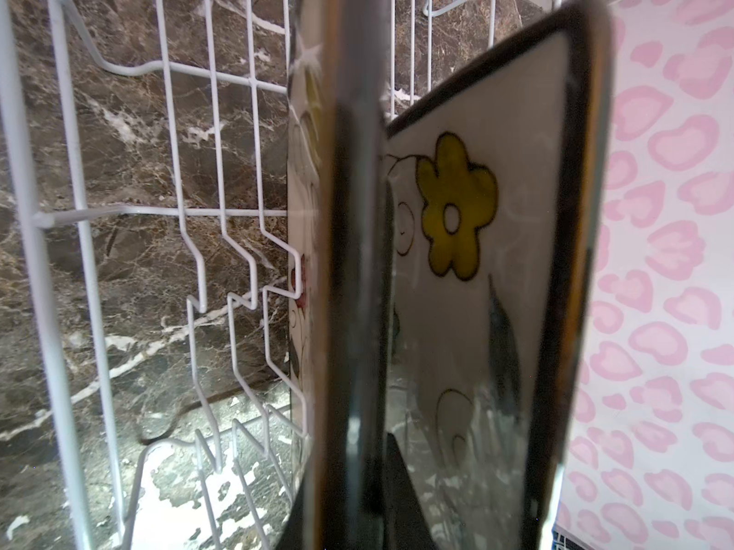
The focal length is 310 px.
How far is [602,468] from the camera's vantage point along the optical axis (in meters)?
0.66

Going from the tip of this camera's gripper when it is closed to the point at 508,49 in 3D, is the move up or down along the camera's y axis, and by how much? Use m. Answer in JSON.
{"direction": "up", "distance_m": 0.096}

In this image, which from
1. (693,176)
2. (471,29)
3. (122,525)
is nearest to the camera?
(122,525)

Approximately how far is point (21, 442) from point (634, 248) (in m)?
0.77

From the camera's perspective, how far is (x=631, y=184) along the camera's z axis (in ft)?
1.75

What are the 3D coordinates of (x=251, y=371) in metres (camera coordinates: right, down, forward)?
(-0.096, 0.074, 0.250)

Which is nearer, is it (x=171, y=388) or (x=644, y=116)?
(x=171, y=388)

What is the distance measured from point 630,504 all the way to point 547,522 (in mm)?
835

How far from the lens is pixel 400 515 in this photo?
0.06m

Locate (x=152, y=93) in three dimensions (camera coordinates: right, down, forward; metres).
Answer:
(-0.133, -0.105, 0.185)

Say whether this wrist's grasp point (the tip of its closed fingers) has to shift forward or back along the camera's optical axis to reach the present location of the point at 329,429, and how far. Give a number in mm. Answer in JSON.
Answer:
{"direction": "back", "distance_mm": 41}

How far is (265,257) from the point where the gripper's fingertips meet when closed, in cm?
18.0

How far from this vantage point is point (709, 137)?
46.1 centimetres

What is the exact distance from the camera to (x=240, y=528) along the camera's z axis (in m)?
0.26

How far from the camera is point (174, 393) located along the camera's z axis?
0.21 metres

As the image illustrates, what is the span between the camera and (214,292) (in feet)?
0.73

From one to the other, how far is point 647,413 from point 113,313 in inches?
31.76

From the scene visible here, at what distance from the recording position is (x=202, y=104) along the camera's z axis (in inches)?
7.97

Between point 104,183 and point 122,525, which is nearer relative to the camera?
point 104,183

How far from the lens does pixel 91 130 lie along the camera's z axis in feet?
0.56

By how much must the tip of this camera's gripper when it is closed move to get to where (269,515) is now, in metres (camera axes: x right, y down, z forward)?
(-0.086, 0.157, 0.184)

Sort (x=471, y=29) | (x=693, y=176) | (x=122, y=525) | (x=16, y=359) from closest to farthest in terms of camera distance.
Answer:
(x=16, y=359) → (x=122, y=525) → (x=471, y=29) → (x=693, y=176)

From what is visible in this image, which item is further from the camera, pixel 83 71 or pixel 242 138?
pixel 242 138

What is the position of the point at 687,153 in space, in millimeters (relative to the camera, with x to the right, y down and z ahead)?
(476, -170, 480)

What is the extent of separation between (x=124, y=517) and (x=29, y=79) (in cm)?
25.7

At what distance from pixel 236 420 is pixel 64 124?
212 mm

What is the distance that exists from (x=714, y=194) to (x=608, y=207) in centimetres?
12.3
